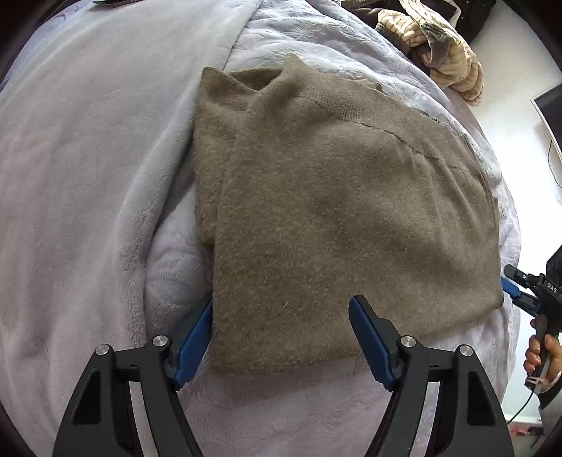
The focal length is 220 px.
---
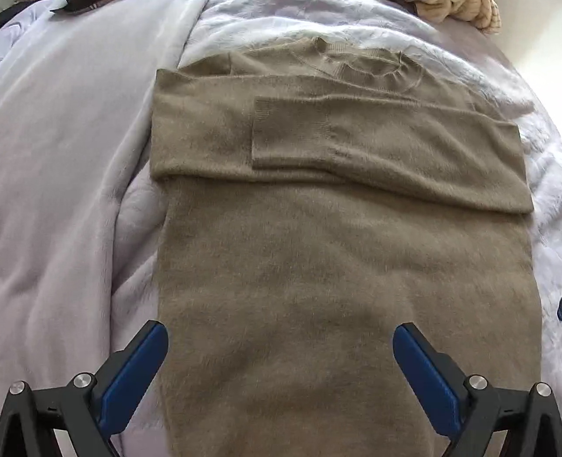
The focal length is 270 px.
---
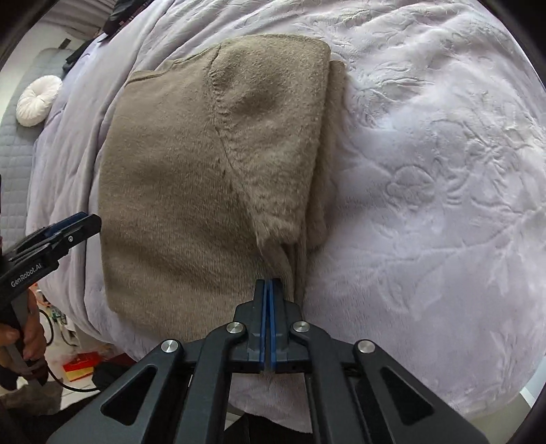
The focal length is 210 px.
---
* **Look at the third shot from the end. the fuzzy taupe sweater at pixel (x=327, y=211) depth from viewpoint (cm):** 14.2
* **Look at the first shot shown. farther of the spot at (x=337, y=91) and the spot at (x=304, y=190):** spot at (x=337, y=91)
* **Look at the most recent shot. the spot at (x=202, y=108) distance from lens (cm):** 14.2
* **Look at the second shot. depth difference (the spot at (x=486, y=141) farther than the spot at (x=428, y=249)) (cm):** 4.3
